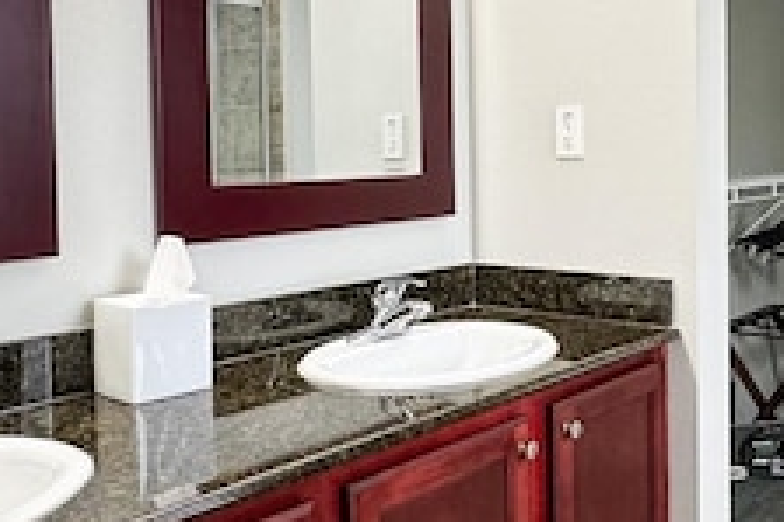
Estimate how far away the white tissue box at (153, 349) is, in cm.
148.6
